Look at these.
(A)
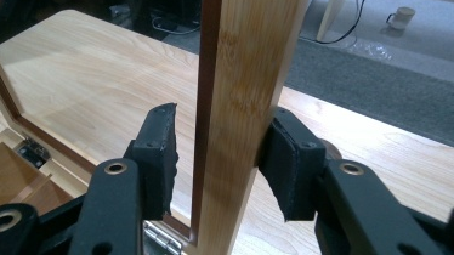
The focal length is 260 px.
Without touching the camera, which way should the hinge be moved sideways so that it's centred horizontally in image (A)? Right.
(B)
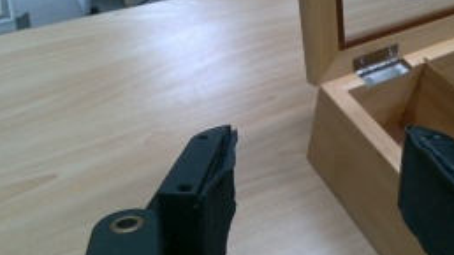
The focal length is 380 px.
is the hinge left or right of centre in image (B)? Right.
